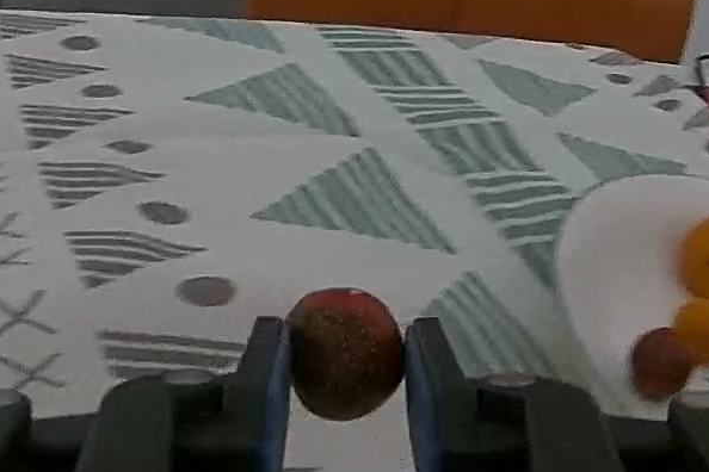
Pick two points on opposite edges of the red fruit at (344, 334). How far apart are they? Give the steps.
Actual span ≈ 2.2 cm
Edges: (342, 289), (350, 419)
Span in pixels = √((350 - 342)² + (419 - 289)²) = 130 px
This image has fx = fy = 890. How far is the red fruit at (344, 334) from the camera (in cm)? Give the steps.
Depth = focal length × actual span / span in pixels = 890 × 2.2 / 130 = 15.1 cm
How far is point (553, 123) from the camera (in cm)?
46.5
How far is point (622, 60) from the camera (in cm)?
58.7
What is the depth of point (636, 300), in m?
0.329
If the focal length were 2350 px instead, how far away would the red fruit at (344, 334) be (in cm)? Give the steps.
Depth = focal length × actual span / span in pixels = 2350 × 2.2 / 130 = 39.8 cm
